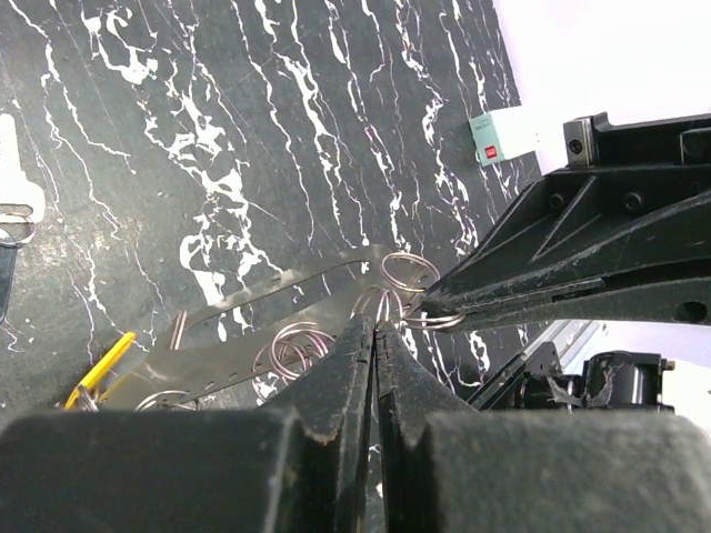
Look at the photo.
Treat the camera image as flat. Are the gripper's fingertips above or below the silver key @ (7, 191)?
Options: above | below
below

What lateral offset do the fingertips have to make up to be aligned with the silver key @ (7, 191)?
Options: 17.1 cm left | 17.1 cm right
17.1 cm left

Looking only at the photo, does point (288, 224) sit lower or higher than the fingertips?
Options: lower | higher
higher

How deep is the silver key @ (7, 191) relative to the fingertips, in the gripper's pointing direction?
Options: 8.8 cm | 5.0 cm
8.8 cm

